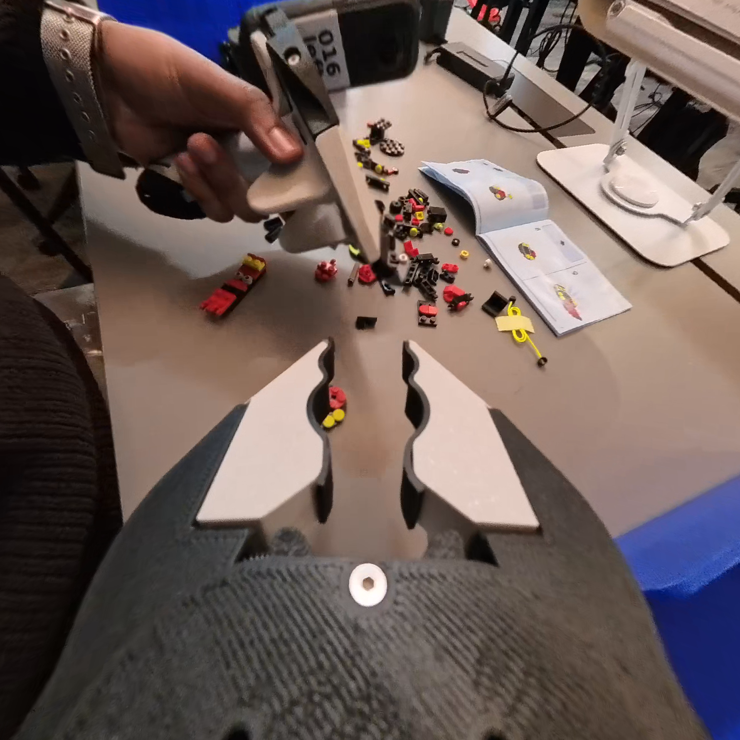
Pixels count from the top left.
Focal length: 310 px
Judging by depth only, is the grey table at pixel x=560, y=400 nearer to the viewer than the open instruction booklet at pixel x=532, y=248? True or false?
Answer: true
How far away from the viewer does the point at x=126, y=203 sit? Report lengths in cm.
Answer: It's roughly 27.8 centimetres from the lens.
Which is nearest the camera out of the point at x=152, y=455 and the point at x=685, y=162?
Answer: The point at x=152, y=455.
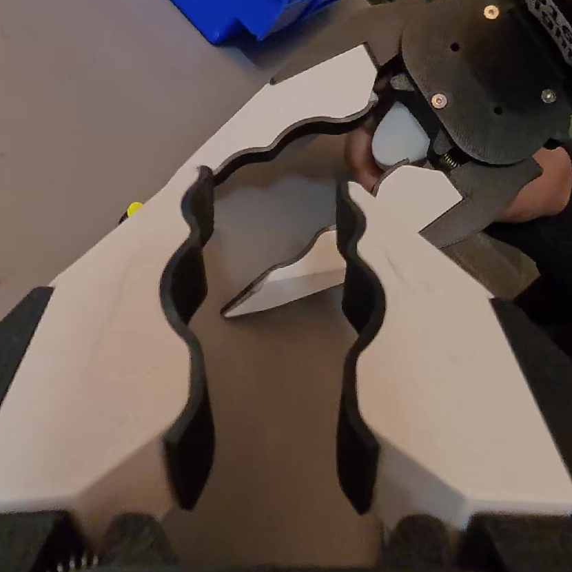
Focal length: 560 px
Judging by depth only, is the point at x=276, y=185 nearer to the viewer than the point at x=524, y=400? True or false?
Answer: false
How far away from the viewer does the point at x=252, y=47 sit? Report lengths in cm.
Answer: It's roughly 33.3 centimetres from the lens.
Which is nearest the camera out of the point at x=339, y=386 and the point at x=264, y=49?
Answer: The point at x=339, y=386.
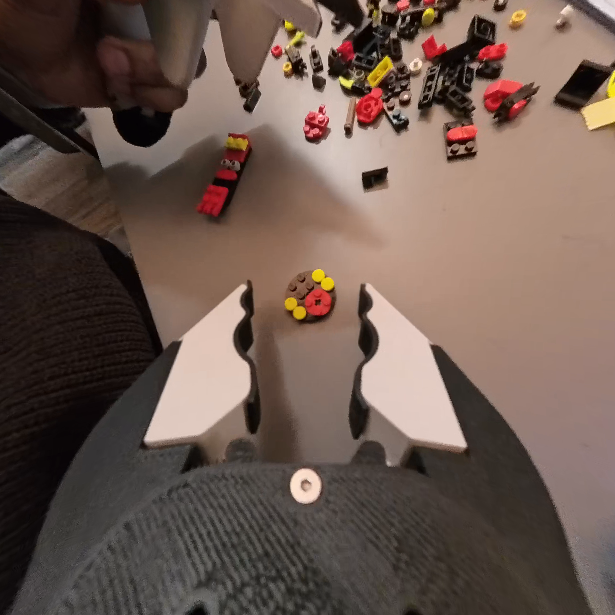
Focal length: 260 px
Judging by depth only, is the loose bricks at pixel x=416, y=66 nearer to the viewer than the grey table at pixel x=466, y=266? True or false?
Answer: false
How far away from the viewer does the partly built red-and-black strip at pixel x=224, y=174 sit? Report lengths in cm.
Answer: It's roughly 18.9 centimetres from the lens.
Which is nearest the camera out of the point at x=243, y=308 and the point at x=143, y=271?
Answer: The point at x=243, y=308.
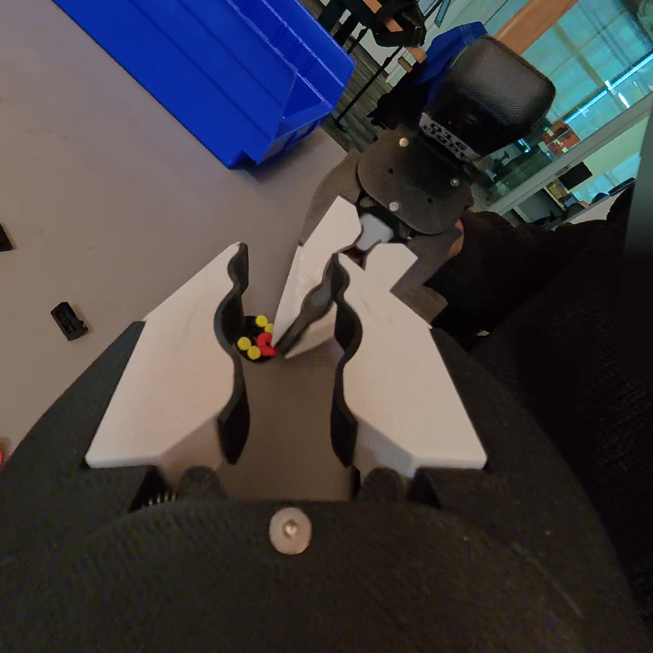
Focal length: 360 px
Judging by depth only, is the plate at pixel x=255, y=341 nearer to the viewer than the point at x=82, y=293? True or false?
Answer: false
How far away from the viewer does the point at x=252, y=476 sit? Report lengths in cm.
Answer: It's roughly 18.7 centimetres from the lens.
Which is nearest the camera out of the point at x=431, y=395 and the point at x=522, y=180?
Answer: The point at x=431, y=395.
